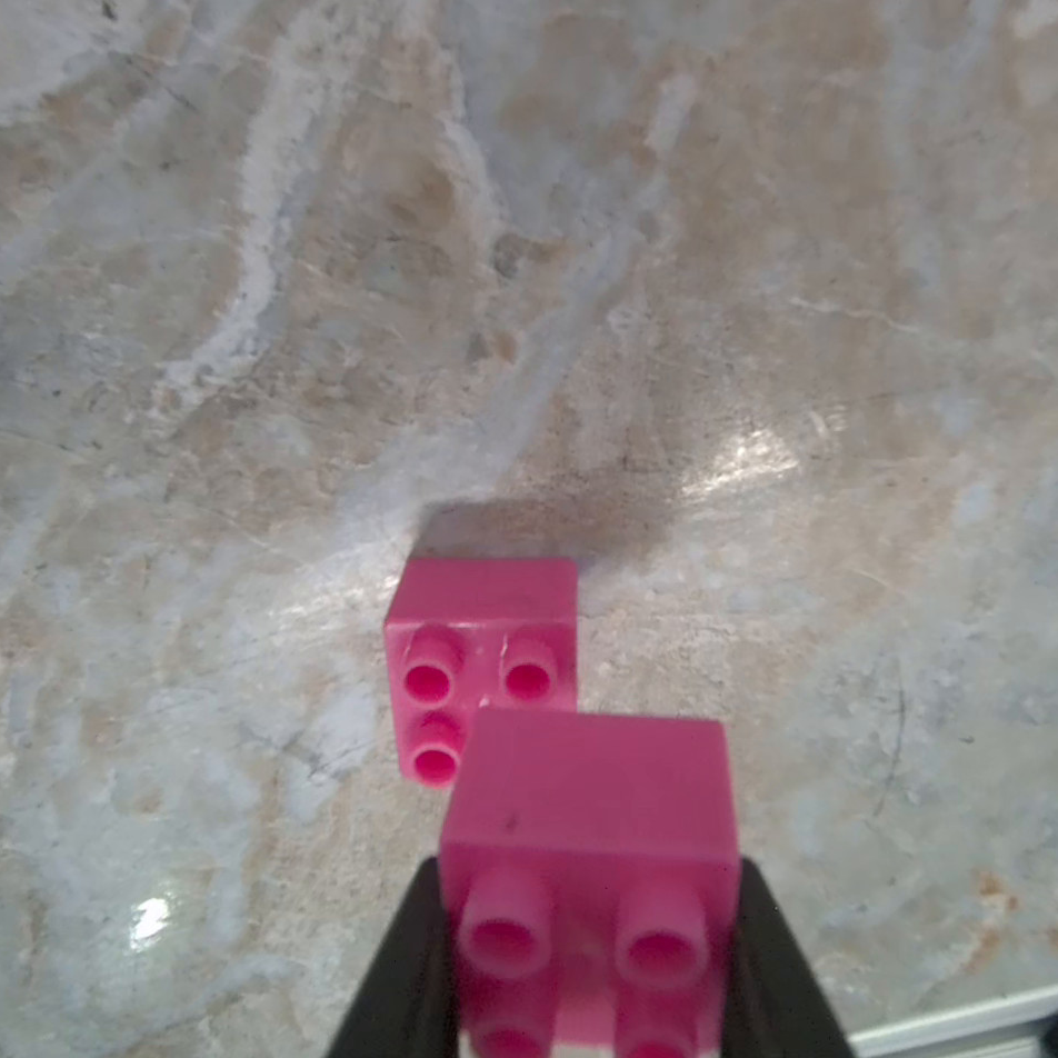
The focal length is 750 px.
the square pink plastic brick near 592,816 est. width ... 31 millimeters
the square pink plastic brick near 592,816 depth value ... 80 millimeters
